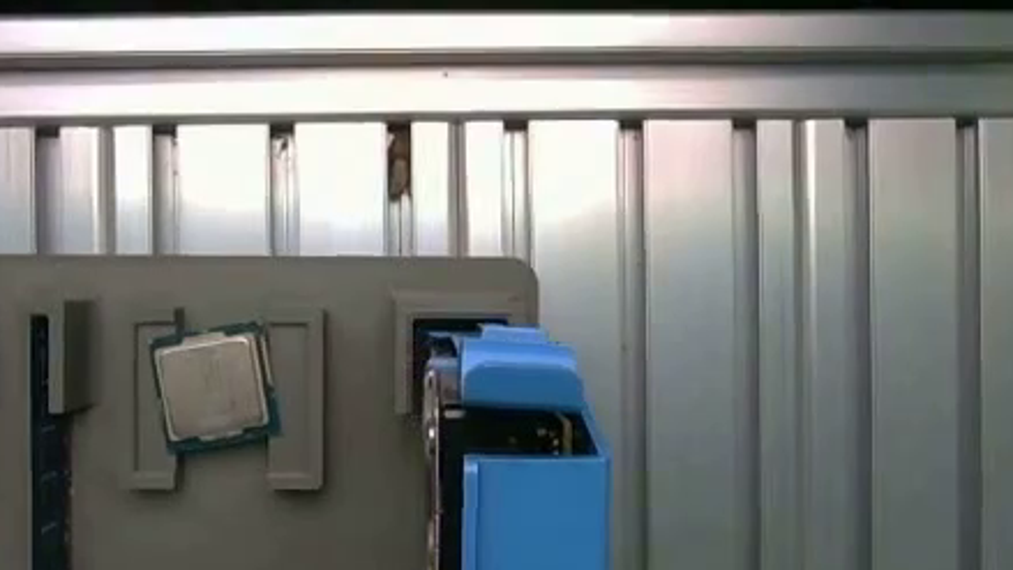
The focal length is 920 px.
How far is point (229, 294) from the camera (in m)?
0.30
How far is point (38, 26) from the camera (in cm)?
30.9
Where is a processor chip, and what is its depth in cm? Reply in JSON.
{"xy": [213, 379], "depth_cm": 29.1}
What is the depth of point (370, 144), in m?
0.31
